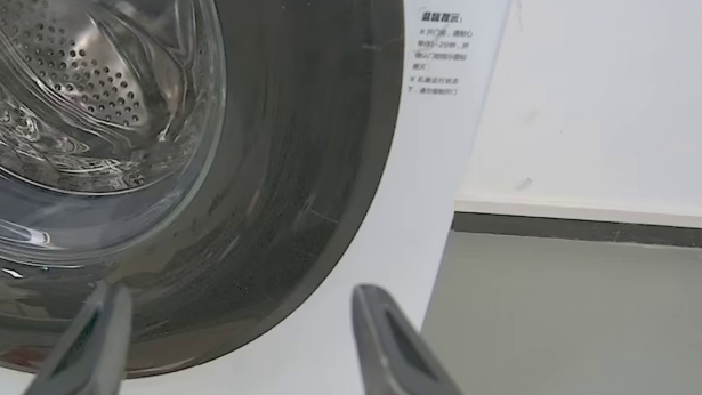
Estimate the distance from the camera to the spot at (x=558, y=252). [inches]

43.4 in

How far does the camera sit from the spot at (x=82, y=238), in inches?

16.2 in

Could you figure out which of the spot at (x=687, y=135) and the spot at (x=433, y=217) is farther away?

The spot at (x=687, y=135)

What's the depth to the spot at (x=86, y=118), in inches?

16.3 in

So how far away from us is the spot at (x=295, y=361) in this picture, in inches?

18.8 in

